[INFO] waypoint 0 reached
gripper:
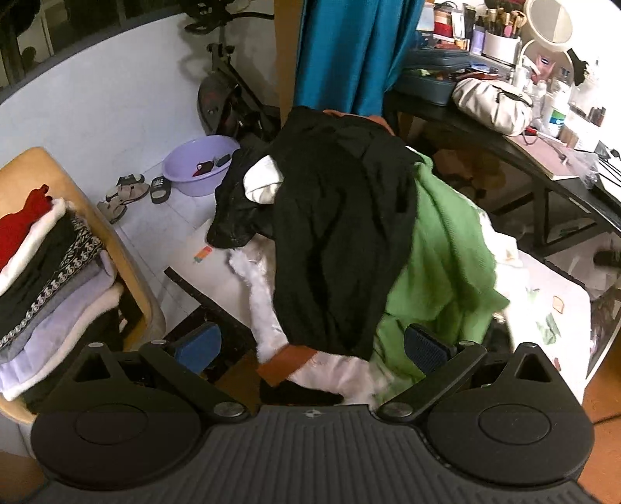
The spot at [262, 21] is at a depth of 1234 millimetres.
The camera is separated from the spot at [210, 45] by 1169 millimetres.
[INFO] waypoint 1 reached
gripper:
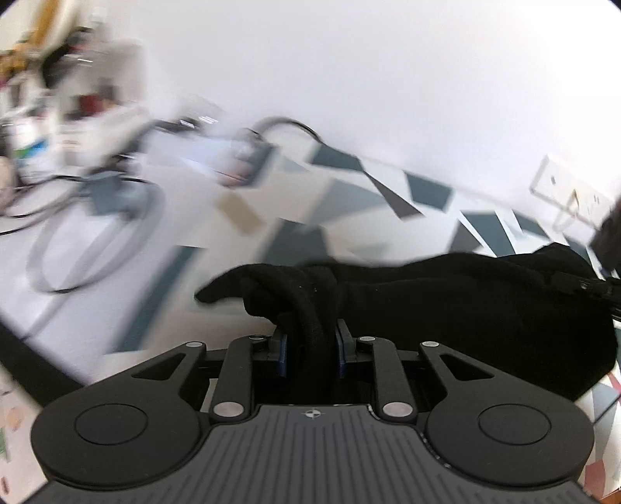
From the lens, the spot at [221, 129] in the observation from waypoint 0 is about 1541 millimetres away.
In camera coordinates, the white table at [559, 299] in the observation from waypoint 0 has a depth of 486 millimetres.
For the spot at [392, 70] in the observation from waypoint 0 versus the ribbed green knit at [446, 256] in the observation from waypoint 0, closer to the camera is the ribbed green knit at [446, 256] in the observation from waypoint 0.
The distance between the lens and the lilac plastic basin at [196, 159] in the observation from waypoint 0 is 1574 millimetres.
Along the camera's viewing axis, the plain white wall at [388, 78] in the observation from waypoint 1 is 425 millimetres out.
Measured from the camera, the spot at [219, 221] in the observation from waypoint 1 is 351 millimetres away.
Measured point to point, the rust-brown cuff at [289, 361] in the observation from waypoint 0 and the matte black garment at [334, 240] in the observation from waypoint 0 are 178 millimetres apart.
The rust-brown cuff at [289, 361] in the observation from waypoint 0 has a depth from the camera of 388 millimetres.
